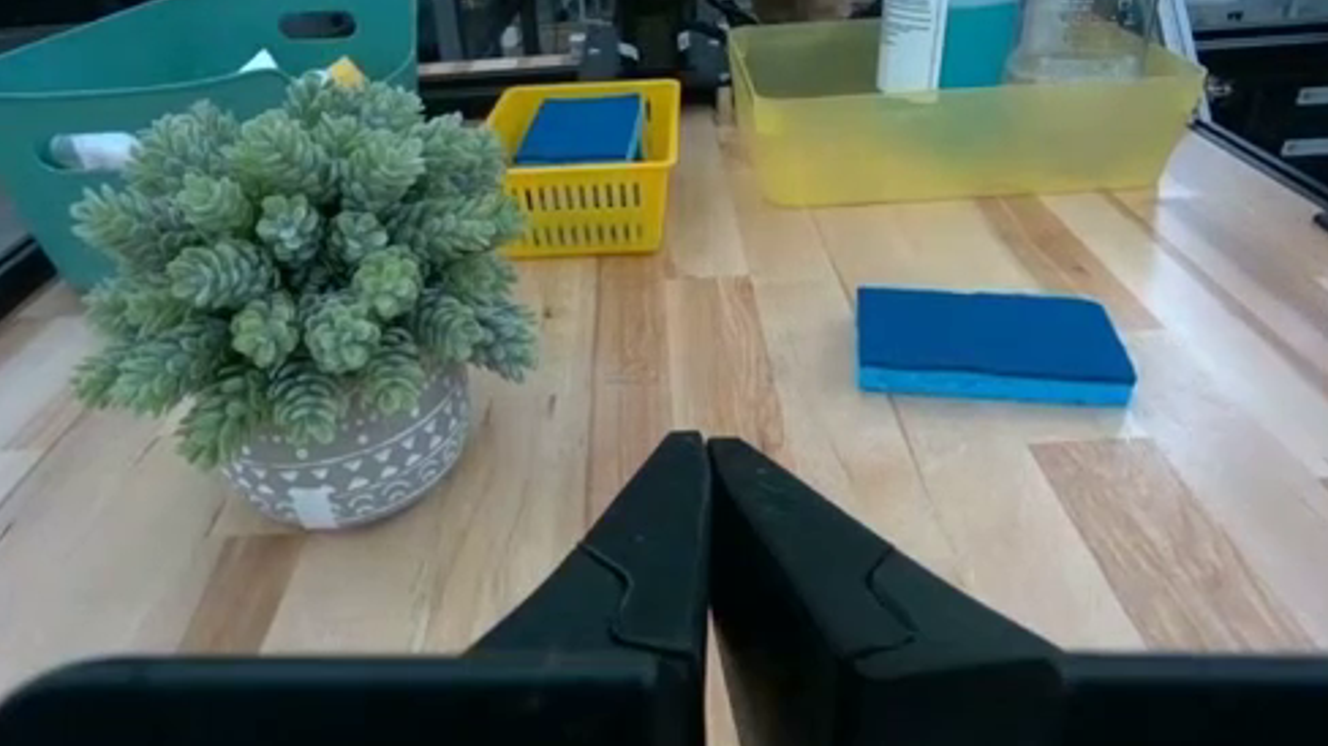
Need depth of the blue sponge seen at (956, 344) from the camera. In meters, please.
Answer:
0.363 m
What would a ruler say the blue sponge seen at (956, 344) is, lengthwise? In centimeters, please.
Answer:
10.3 cm
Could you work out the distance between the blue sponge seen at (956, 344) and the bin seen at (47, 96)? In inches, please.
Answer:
16.5 in
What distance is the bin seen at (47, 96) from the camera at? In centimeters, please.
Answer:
40.0 cm
